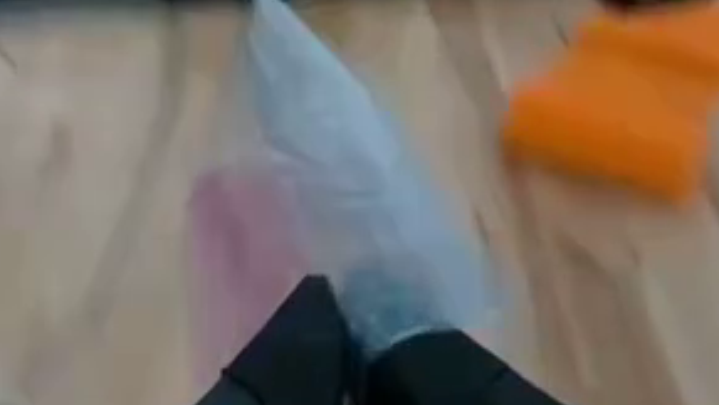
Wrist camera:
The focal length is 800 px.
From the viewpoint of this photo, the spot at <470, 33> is 559 mm away.
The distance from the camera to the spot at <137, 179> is 473 mm.
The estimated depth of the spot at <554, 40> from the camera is 547 mm.
